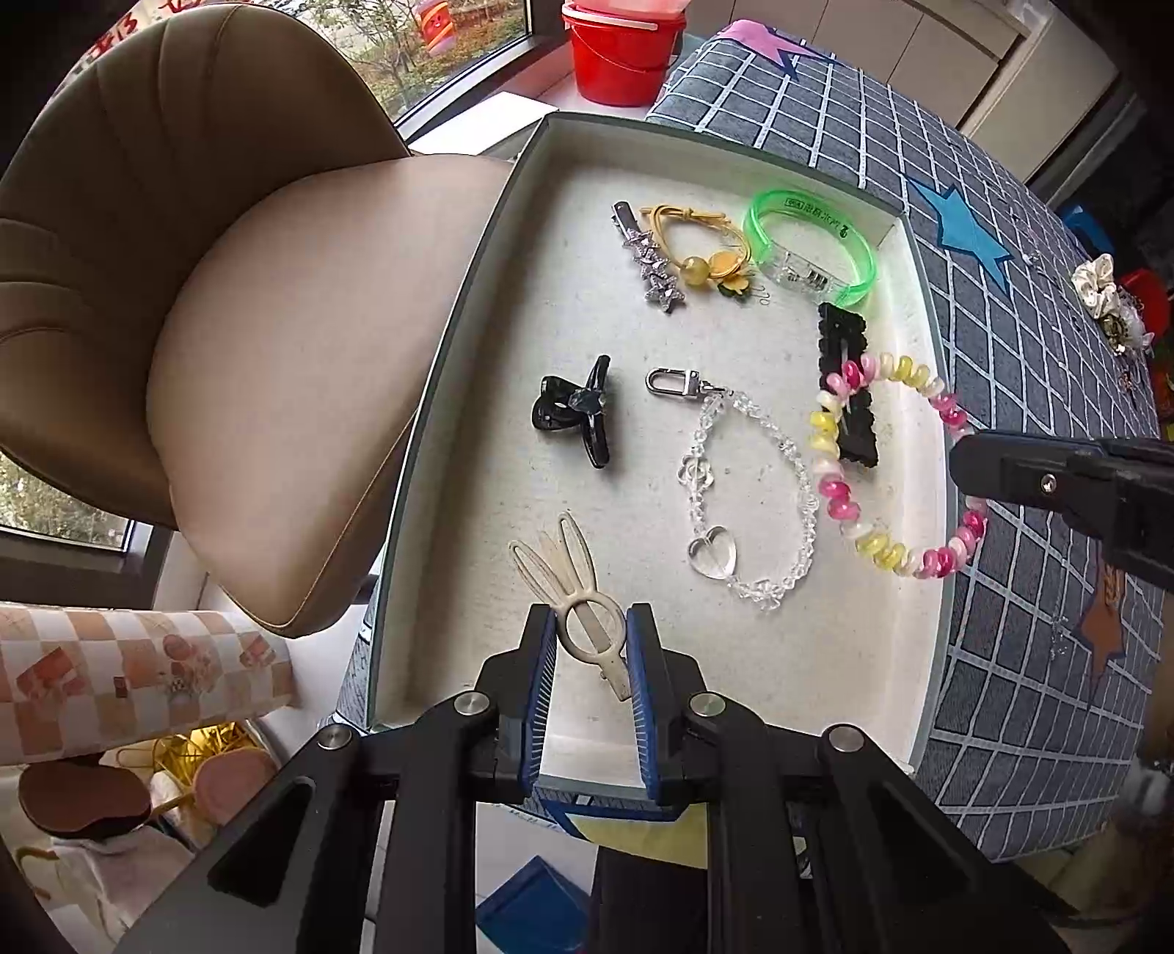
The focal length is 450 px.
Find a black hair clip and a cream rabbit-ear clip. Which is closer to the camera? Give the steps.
Black hair clip: pixel (564, 405), depth: about 16.0 cm
Cream rabbit-ear clip: pixel (556, 581), depth: about 12.7 cm
Depths: 12.7 < 16.0
Closer: cream rabbit-ear clip
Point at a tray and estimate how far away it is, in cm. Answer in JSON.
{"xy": [552, 293], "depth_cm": 18.8}
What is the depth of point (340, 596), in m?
0.308
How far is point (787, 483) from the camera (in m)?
0.176
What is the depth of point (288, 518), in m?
0.289
